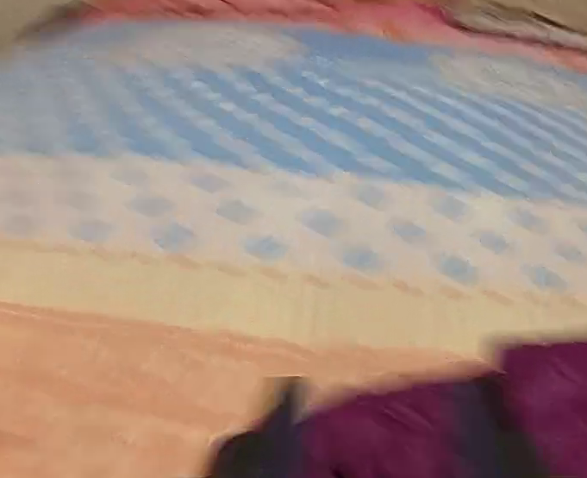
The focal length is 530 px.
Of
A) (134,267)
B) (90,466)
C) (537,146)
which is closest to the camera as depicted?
(90,466)

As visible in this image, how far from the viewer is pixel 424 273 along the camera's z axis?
38.8 cm

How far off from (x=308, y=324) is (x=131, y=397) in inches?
4.77

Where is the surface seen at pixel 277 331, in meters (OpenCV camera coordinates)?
(-0.011, 0.058, 0.331)

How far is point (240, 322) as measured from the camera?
336 mm

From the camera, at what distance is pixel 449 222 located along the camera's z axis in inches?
17.84

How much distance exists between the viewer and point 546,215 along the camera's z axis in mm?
477

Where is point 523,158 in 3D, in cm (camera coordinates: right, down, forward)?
(27.2, -9.8, 58.8)

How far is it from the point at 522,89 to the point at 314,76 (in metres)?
0.377

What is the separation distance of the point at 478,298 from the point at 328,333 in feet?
0.389

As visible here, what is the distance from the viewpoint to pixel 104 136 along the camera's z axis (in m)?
0.571

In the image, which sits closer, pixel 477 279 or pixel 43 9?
pixel 477 279

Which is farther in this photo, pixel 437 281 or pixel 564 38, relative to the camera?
pixel 564 38

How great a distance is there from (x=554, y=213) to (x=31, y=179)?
52.2cm

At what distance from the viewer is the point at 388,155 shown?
21.97 inches

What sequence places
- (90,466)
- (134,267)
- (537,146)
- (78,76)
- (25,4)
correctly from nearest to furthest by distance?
(90,466)
(134,267)
(537,146)
(78,76)
(25,4)

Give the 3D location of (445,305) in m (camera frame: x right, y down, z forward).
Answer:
(0.105, 0.047, 0.359)

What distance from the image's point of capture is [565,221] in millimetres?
473

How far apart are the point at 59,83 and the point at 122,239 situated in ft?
1.570

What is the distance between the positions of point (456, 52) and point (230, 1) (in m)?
0.551

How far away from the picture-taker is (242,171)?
507 millimetres

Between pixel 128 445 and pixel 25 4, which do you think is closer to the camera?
pixel 128 445

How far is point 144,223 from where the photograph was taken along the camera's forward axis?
16.68 inches
